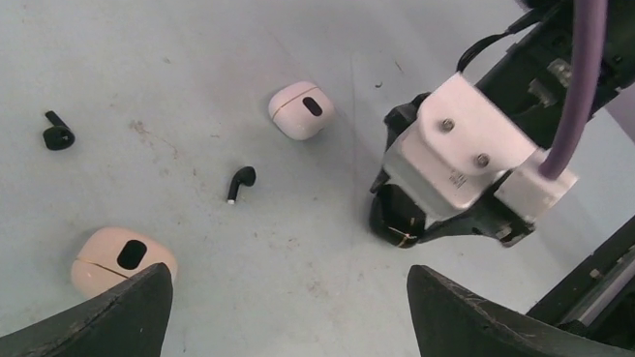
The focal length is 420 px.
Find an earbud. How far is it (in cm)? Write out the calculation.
Pixel: (246, 174)
Endpoints: (229, 193), (254, 169)
Size in the image = √((254 − 229)² + (193 − 169)²) = 35 px
Real size ≈ 2.6 cm
Distance from the camera = focal length × real size / size in the image = 420 × 2.6 / 35 = 31.2 cm
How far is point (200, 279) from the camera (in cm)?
26.6
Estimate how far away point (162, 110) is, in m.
0.309
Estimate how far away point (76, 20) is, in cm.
31.6
